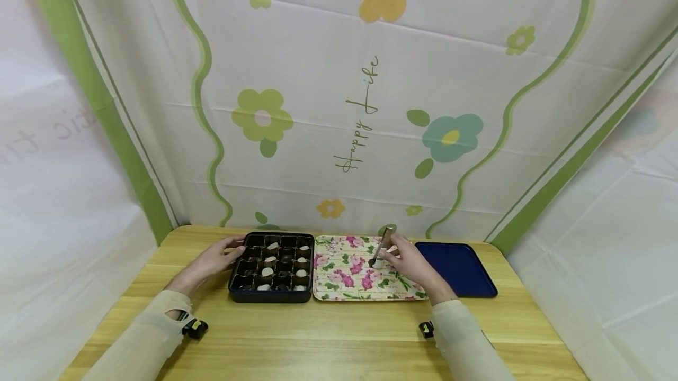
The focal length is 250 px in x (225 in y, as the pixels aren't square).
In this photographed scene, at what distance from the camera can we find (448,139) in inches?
21.89

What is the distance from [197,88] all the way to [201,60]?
0.199 ft

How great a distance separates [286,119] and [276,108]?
30 mm

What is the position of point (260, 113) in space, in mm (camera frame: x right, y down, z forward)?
(-165, -178, 511)

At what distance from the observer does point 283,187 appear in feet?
2.127

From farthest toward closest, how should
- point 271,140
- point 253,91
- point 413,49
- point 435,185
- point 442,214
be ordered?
point 442,214 > point 435,185 > point 271,140 > point 253,91 > point 413,49

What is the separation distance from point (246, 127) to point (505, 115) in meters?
0.552

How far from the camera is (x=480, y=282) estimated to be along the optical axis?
666mm

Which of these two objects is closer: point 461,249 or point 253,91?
point 253,91

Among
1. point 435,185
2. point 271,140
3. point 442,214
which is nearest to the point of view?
point 271,140

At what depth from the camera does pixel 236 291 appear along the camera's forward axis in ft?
1.777

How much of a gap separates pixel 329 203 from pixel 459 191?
0.354m

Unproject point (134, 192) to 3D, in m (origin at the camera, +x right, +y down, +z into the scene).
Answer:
(-0.447, 0.003, 0.536)

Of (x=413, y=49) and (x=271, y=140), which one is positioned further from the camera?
(x=271, y=140)

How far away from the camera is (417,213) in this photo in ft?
2.345

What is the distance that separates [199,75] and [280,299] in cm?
53.8

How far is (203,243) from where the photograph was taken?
2.241 ft

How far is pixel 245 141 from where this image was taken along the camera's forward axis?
0.554 metres

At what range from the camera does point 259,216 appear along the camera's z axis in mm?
721

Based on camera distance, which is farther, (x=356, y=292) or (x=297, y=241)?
(x=297, y=241)

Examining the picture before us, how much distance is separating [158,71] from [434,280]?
0.699m

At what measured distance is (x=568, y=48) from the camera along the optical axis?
0.432 m

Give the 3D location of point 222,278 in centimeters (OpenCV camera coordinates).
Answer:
(-27.9, 23.3, 58.8)
